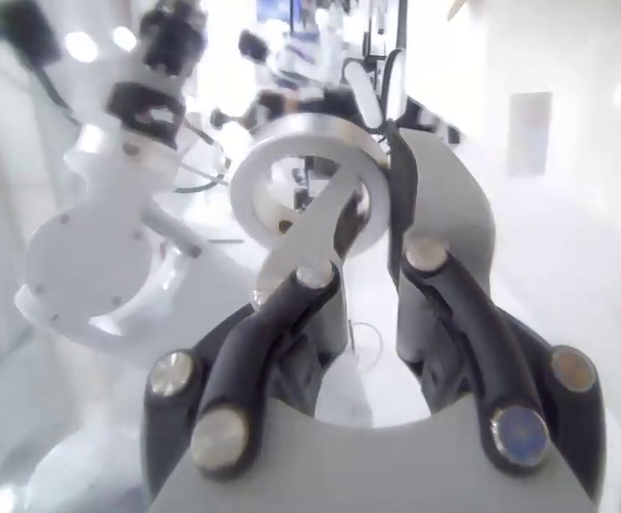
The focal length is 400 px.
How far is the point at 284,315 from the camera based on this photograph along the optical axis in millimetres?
86

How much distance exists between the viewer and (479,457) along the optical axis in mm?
60

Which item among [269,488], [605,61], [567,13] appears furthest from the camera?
[567,13]

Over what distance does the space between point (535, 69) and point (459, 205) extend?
0.33m

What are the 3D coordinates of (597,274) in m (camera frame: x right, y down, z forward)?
(0.222, 0.019, 0.283)

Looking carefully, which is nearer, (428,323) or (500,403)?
(500,403)

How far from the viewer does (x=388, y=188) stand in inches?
4.97

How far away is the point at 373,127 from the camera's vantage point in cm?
265.6

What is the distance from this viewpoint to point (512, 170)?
25.7cm

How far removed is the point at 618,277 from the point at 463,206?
247 millimetres

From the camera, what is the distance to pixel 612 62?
8.89 inches

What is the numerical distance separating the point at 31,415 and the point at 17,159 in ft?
6.39

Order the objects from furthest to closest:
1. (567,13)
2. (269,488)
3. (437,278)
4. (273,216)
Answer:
(567,13)
(273,216)
(437,278)
(269,488)

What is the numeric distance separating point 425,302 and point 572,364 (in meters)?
0.03

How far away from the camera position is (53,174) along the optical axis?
344.0cm

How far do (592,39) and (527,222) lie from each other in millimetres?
191

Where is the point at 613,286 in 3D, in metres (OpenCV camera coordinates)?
(0.221, 0.027, 0.266)

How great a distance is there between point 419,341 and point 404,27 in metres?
3.67

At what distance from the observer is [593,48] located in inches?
9.51

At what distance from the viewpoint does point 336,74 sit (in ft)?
8.09

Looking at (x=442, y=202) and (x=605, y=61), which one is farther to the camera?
(x=605, y=61)

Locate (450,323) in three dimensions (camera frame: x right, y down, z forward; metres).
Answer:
(0.028, 0.014, 0.080)

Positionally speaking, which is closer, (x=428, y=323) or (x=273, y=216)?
(x=428, y=323)
